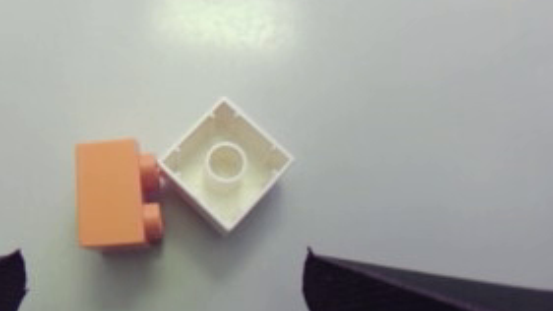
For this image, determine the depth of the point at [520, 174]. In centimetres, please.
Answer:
About 18.8 centimetres from the camera.
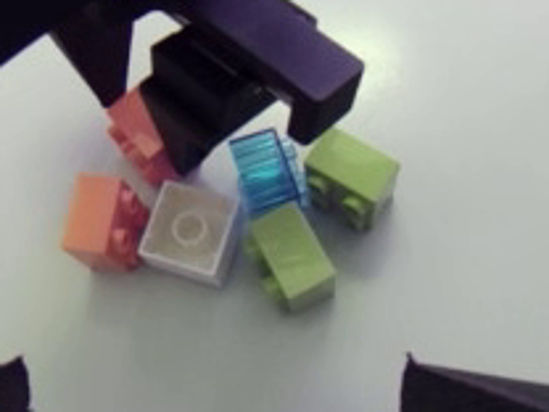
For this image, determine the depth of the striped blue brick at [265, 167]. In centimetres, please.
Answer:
About 22.4 centimetres from the camera.
